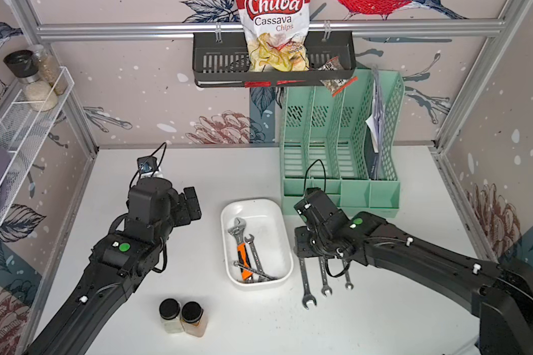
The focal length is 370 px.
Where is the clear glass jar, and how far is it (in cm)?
(48, 67), 86.4 cm
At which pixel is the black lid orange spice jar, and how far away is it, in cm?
(194, 321), 77.4 cm
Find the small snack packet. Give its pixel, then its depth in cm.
(334, 85), 91.5 cm
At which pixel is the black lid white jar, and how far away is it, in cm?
(23, 63), 79.2 cm
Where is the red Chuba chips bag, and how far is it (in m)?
(273, 5), 0.819 m
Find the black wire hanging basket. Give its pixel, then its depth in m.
(219, 58), 0.965 m
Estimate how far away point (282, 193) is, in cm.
101.6
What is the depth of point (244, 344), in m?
0.834
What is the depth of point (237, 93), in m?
1.153
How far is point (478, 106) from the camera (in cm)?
110.5
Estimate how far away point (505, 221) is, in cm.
97.5
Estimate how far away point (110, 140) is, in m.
1.260
